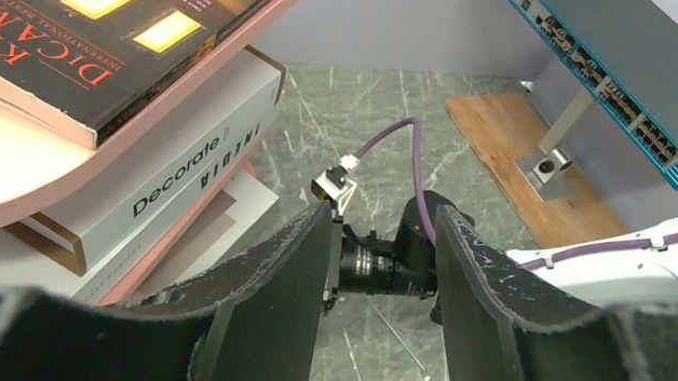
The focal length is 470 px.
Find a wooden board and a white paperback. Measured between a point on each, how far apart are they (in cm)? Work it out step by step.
Wooden board: at (499, 123), depth ≈ 95.7 cm
White paperback: at (80, 228), depth ≈ 26.1 cm
Difference across the image ≈ 39.8 cm
Depth difference = 95.7 - 26.1 = 69.6 cm
Straight-line distance = √(difference across the image² + depth difference²) = √(39.8² + 69.6²) = 80.2 cm
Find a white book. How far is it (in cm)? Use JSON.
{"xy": [245, 199], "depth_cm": 50.6}
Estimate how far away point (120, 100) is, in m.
0.209
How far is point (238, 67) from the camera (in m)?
0.388
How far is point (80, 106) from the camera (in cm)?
19.8
